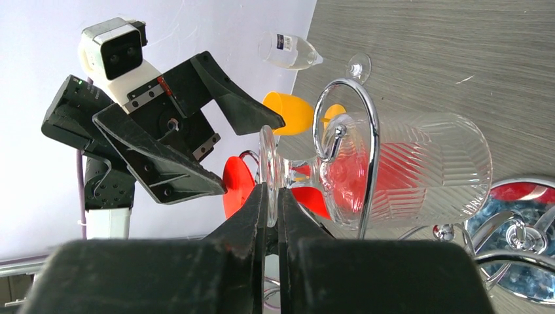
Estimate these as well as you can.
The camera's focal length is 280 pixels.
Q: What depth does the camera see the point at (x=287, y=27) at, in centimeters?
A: approx. 76.7 cm
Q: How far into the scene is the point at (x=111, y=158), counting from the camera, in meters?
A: approx. 0.344 m
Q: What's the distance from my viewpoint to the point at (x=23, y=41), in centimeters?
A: approx. 54.0 cm
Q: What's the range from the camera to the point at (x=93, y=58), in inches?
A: approx. 9.6 in
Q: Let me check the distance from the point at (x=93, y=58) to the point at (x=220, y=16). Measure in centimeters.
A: approx. 50.4 cm
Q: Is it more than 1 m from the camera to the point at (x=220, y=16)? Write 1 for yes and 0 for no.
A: 0
